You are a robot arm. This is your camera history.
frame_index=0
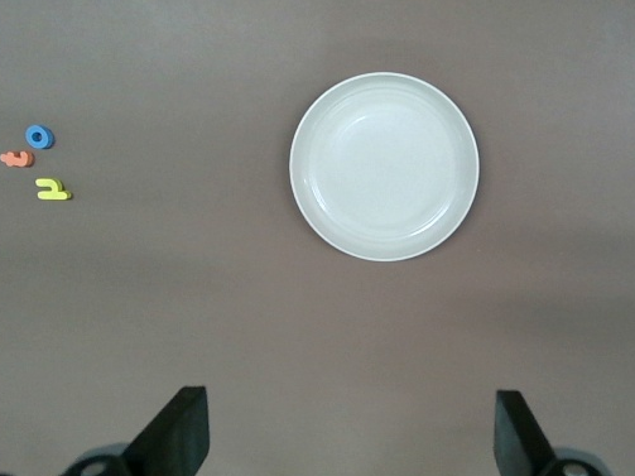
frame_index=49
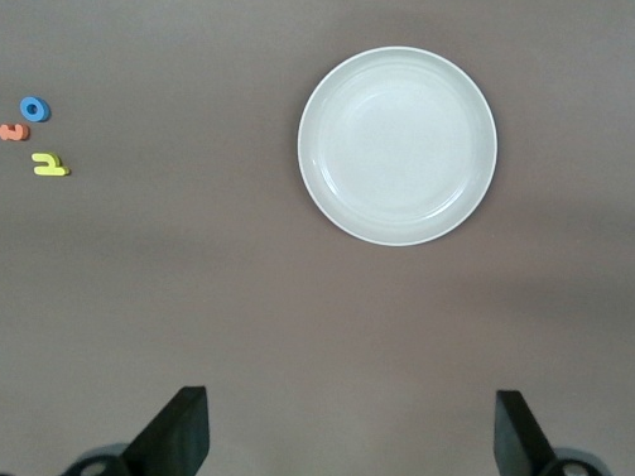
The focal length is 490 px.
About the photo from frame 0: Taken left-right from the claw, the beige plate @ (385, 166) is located 12 millimeters right.
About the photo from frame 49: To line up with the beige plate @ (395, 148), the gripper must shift right.
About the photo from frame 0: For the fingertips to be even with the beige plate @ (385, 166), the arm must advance 380 millimeters.
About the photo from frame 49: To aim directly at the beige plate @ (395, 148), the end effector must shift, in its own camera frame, up.
